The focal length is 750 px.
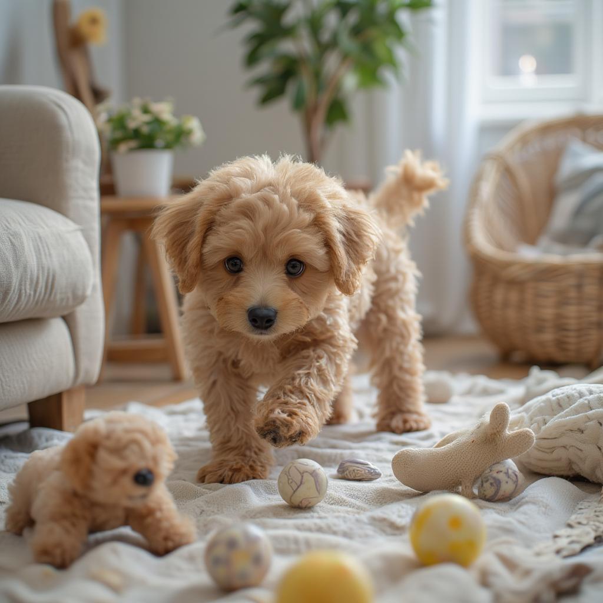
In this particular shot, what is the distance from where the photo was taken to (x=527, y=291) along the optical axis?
12.0 feet

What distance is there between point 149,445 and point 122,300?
13.4ft

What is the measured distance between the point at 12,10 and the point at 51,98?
2112mm

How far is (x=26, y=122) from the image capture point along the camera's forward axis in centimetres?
233

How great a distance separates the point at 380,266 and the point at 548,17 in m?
3.63

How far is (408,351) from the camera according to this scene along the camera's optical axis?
7.97 ft

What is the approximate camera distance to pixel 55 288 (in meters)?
2.07

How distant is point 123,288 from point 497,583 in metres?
4.38

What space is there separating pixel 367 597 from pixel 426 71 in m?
4.23

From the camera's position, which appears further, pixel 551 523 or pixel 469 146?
pixel 469 146

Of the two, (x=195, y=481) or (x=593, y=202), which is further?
(x=593, y=202)

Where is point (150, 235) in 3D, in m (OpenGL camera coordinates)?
(-0.40, 0.18, -1.99)

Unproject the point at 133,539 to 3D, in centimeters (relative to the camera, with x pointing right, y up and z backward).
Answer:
(-32, -46, -144)

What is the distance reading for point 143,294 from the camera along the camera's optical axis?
464 cm

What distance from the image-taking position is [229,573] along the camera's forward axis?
1205 millimetres

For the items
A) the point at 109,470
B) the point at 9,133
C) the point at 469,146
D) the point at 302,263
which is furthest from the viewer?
the point at 469,146

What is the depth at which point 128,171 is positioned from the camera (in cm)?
354

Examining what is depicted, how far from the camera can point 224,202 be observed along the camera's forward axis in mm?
1841

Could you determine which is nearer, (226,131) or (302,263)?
(302,263)

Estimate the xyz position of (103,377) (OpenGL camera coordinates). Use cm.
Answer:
(-100, -38, -375)

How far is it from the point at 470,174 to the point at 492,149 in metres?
0.45

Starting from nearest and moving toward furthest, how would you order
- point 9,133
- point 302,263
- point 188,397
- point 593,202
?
point 302,263
point 9,133
point 188,397
point 593,202

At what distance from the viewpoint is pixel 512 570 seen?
1271 mm
